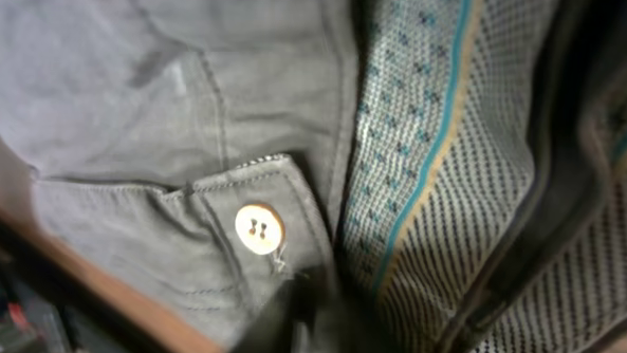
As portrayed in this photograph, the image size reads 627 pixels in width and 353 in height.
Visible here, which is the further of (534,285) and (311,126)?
(311,126)

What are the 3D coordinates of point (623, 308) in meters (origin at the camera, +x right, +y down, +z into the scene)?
(0.059, 0.025, 0.064)

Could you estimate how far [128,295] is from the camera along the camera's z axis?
0.258 meters

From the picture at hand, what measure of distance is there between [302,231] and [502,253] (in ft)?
0.167

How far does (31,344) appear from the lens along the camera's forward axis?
0.339 metres

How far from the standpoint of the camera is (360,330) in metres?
0.064

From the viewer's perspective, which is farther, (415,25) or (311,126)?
(311,126)

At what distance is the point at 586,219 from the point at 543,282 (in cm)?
1.6

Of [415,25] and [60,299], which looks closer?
[415,25]

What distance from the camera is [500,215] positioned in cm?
6.8

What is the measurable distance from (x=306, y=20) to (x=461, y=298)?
0.243 feet

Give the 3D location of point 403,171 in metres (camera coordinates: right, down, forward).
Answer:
(0.021, -0.001, 0.079)

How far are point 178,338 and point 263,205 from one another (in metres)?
0.190

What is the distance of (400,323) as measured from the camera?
0.090m

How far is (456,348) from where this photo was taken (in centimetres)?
8.3

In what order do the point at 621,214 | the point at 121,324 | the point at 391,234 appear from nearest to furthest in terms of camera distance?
the point at 621,214 < the point at 391,234 < the point at 121,324

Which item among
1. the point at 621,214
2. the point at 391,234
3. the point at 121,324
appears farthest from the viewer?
the point at 121,324

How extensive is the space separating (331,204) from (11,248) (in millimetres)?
375

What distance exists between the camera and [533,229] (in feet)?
0.221

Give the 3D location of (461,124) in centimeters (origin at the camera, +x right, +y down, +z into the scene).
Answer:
(3.0, -1.1, 6.8)

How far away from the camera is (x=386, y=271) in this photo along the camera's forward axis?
0.089 m

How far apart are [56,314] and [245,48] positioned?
1.047ft

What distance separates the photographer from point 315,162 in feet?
0.307
